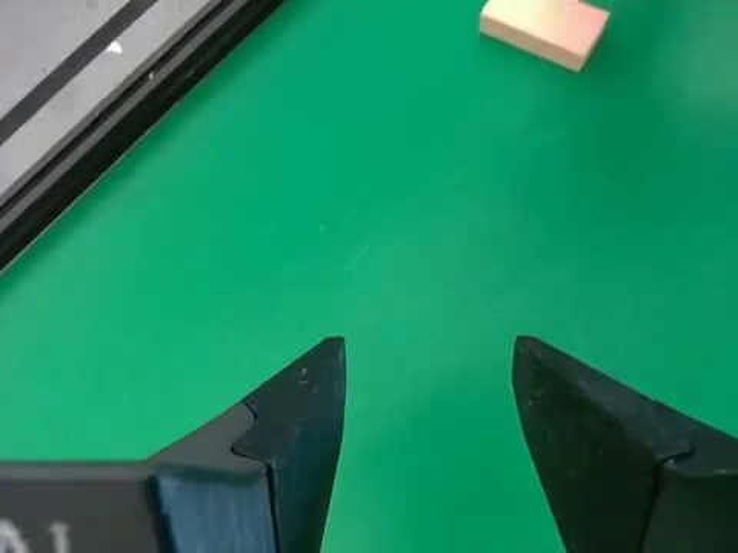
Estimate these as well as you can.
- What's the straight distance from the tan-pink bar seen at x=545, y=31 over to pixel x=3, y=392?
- 34.9 cm
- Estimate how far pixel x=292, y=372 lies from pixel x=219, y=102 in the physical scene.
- 25.6 cm
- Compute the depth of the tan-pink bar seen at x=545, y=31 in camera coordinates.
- 26.0 cm
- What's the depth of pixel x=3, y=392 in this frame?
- 27.3 cm
